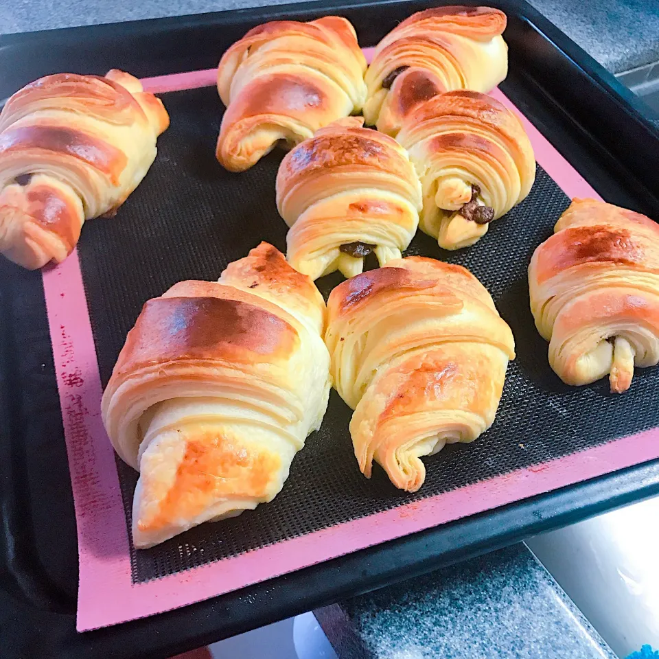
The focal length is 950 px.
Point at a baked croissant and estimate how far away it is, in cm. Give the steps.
Position in the image: (219, 393)
Opposite edges: (143, 546), (283, 257)
Apparent span = √((283 - 143)² + (546 - 257)²) = 321 px
Actual span ≈ 11.0 cm
Distance from the camera = focal length · actual span / apparent span = 950 · 11.0 / 321 = 32.6 cm
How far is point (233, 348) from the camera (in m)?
0.325
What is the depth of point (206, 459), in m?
0.320
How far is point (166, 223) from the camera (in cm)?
43.4
